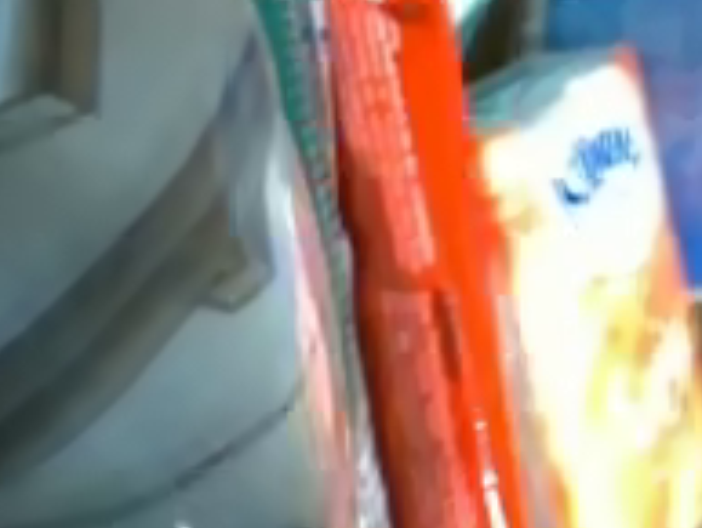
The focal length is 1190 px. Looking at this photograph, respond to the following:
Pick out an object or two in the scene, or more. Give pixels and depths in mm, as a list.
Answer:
- red stick packet [420,325]: 133 mm

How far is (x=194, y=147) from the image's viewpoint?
0.213 feet

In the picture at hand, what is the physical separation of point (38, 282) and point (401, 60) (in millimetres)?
74

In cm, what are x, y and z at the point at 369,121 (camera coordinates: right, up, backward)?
(0.2, 1.6, -13.1)

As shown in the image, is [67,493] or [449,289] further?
[449,289]

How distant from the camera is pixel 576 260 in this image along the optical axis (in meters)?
0.151

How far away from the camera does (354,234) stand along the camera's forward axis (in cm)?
13.3

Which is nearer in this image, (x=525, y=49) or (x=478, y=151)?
(x=478, y=151)

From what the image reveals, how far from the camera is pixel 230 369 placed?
0.067 m

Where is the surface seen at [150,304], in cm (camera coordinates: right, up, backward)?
(-1.1, -0.2, -6.5)

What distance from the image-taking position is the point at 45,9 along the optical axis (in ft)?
0.197

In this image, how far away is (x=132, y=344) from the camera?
0.213ft

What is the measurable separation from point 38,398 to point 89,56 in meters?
0.019

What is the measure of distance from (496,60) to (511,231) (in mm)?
55

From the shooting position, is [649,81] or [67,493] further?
[649,81]

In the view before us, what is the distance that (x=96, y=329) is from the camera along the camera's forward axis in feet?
0.210

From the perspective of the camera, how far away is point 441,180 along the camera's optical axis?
132 millimetres

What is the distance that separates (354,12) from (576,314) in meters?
0.049
